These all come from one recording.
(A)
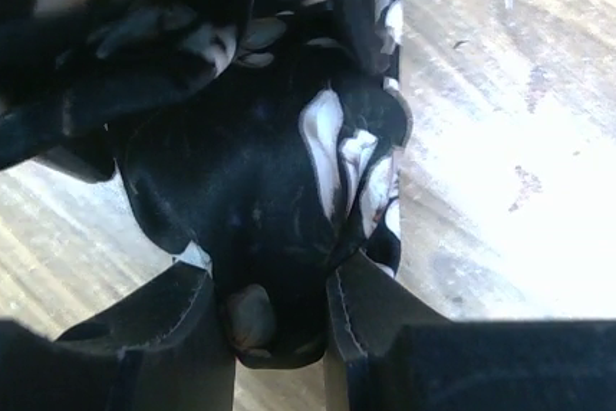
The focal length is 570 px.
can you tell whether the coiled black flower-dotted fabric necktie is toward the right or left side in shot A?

left

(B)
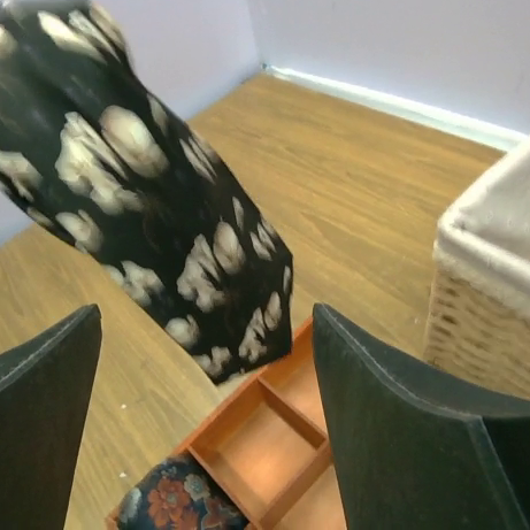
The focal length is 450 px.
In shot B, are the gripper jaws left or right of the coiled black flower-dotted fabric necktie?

right

